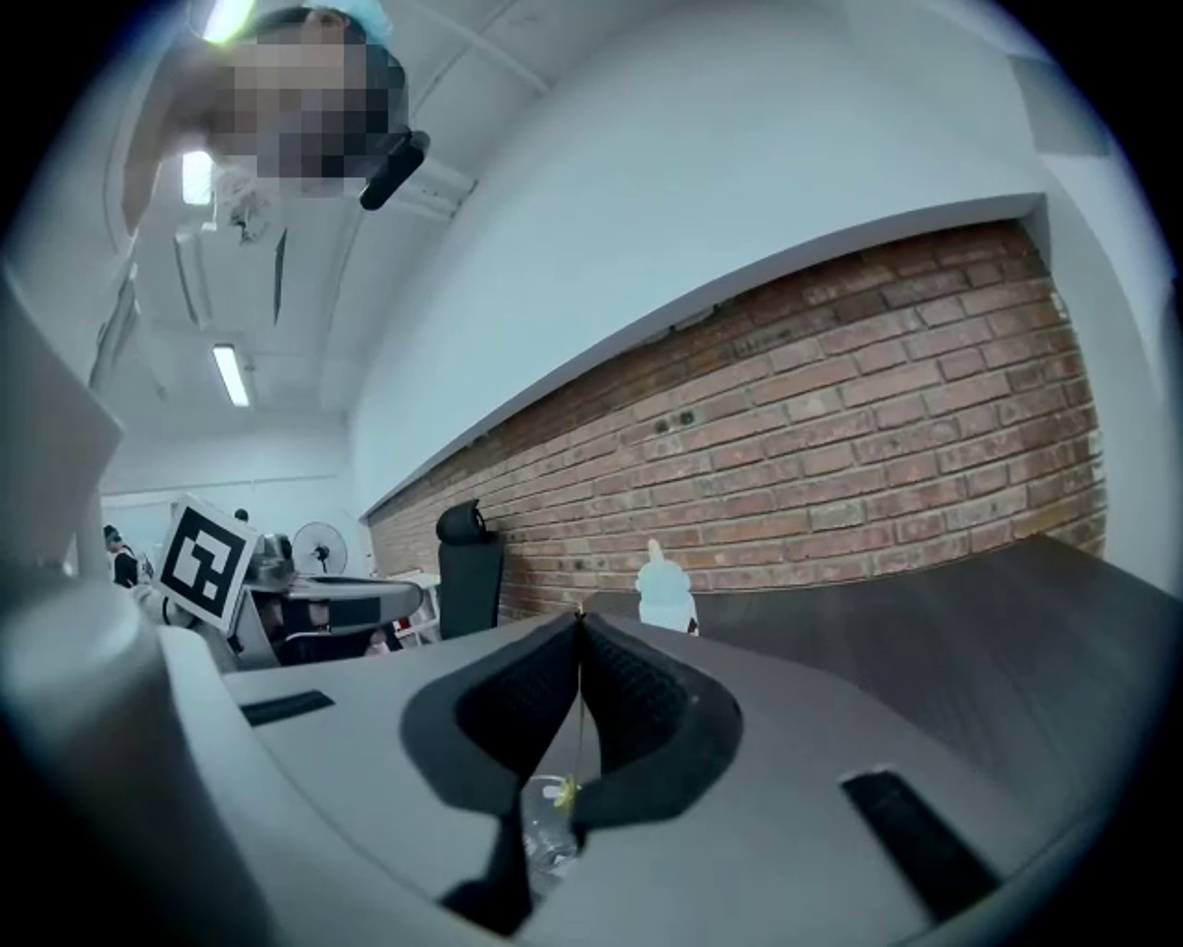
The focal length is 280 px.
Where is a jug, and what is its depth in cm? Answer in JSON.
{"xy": [666, 594], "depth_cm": 37.4}
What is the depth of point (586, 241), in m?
0.636
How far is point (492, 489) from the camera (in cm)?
121.1
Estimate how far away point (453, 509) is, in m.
1.149
